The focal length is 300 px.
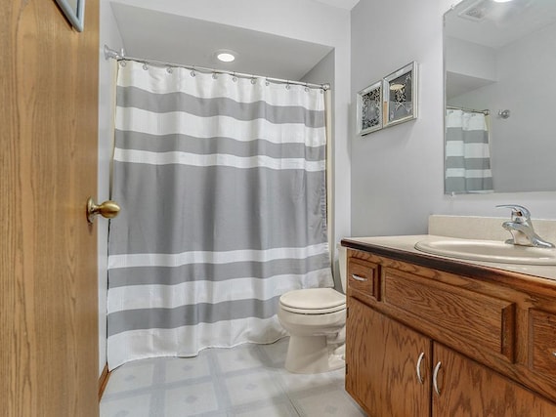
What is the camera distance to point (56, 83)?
0.59 meters

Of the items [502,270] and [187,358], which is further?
[187,358]

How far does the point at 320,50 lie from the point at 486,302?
219 centimetres

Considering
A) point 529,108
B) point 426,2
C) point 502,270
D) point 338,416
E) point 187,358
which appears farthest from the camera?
point 187,358

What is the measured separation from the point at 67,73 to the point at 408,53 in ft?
5.69

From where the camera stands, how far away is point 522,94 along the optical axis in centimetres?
117

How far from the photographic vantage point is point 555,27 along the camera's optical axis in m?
1.07

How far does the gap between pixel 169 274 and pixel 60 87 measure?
1.50 meters

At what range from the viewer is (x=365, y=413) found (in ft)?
4.38

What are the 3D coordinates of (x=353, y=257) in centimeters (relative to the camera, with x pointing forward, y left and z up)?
(130, -33, -21)

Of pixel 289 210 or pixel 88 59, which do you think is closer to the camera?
pixel 88 59

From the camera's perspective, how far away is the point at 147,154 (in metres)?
1.91

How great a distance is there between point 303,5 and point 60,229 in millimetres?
2313

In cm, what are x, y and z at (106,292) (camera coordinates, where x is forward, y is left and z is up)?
(179, 99, -49)

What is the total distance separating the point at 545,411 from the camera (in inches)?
24.1

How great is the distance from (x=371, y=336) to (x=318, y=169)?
4.53 ft

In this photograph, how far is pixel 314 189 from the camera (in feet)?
7.46

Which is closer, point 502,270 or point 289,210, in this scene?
point 502,270

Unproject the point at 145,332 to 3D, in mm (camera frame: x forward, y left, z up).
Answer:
(1912, 818, -767)

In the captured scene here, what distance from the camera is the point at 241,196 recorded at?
2097mm

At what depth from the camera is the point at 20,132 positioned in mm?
464

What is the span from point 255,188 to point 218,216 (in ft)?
1.04

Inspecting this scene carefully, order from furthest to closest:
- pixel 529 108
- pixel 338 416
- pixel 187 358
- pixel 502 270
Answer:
pixel 187 358 > pixel 338 416 > pixel 529 108 > pixel 502 270
